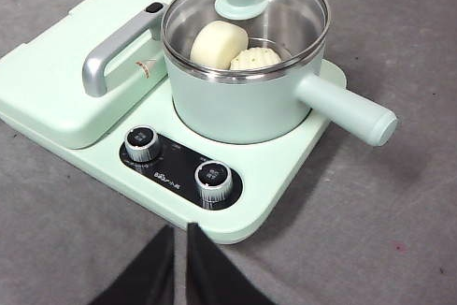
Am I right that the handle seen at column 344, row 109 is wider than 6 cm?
No.
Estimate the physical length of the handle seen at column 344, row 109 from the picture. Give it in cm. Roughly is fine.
close to 9 cm
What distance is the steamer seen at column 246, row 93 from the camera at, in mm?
364 mm.
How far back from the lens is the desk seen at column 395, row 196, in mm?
Depth: 420 mm.
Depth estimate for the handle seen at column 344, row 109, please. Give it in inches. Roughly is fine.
Depth: 14 in.
